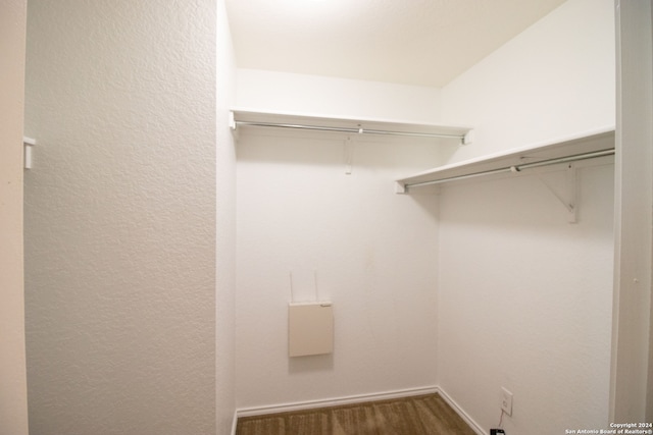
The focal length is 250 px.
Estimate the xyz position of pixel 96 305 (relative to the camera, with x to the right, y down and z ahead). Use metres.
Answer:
(-0.92, 0.35, 1.00)

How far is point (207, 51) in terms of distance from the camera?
41.2 inches

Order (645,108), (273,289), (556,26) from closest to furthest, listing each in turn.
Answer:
(645,108) < (556,26) < (273,289)

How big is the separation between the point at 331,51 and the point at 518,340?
2038 millimetres

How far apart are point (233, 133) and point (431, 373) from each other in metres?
2.34

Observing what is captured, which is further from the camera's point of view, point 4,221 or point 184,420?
point 184,420

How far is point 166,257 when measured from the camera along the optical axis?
104 centimetres

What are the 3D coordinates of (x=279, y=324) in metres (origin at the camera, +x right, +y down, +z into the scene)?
(-0.35, 0.78, 1.82)

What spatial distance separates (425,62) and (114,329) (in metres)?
2.27

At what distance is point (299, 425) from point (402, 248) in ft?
4.72

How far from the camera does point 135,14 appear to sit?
1005 mm

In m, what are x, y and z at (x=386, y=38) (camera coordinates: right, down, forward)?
(0.35, -1.05, 1.47)

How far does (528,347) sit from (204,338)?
1.63 metres

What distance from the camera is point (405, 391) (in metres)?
1.98

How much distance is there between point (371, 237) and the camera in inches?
76.8

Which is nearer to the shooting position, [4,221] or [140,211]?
[4,221]

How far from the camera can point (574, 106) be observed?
1.13m

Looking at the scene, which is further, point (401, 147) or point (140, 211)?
point (401, 147)

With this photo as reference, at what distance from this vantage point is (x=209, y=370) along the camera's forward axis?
1070mm

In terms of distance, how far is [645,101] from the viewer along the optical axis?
0.65 metres

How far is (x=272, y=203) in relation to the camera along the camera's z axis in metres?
1.81

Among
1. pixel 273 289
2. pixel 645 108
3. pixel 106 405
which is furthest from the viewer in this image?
pixel 273 289

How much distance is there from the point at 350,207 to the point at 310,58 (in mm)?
1053
